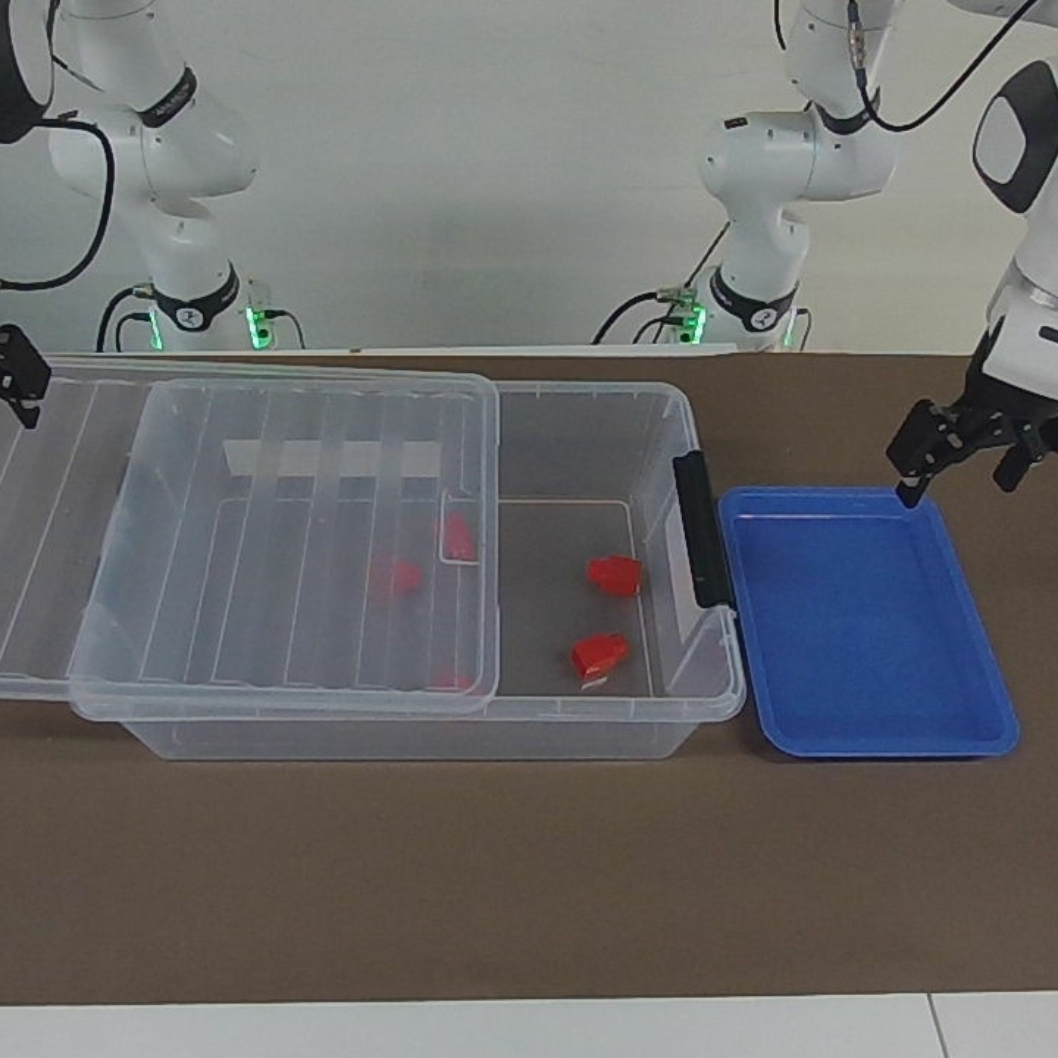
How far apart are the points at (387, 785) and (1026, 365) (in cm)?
65.2
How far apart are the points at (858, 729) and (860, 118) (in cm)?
71.0
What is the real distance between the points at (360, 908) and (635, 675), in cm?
36.5
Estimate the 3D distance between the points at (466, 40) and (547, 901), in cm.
134.8
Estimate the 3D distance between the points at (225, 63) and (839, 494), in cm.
122.7
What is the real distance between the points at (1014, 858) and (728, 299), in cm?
80.4
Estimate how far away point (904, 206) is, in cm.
182.0
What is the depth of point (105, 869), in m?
0.84
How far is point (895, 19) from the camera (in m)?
0.97
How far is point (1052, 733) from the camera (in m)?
0.94
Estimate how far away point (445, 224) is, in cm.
180.9
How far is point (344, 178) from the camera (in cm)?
170.9
